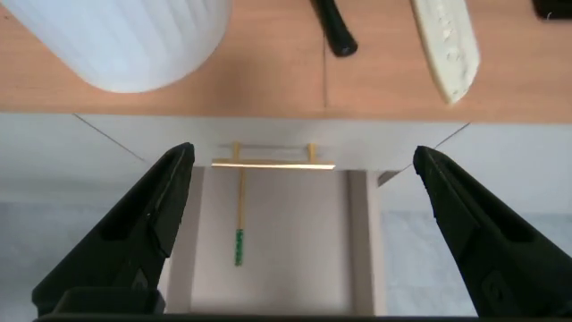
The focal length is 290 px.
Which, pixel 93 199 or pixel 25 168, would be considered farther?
pixel 93 199

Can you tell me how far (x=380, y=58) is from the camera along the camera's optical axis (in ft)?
0.910

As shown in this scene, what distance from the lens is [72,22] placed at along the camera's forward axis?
18.7 cm

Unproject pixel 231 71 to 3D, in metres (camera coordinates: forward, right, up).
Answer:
(0.267, -0.048, 0.081)

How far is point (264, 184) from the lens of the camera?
65.1cm

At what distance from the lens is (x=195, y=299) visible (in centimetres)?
57.6

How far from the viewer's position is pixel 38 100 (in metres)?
0.253

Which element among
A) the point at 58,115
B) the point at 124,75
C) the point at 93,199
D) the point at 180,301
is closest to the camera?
the point at 124,75

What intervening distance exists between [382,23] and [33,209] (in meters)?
1.285

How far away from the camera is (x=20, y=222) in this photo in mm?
1031

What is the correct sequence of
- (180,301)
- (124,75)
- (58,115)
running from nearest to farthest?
(124,75)
(58,115)
(180,301)

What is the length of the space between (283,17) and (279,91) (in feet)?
0.283

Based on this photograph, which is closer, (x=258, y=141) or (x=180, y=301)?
(x=258, y=141)

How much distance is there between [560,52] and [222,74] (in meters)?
0.338

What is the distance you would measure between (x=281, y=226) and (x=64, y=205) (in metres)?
0.888

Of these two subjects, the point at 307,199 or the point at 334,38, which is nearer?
the point at 334,38

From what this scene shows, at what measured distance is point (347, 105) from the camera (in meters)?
0.266

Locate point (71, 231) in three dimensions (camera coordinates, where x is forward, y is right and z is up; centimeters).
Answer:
(102.2, -74.7, -25.2)

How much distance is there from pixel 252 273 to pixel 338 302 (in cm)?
18.0

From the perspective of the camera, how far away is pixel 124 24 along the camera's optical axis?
19.4cm

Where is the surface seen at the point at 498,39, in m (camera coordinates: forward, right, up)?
(0.294, 0.218, 0.122)

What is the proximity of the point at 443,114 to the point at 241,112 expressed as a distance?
19.1 cm

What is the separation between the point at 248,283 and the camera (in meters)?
0.586
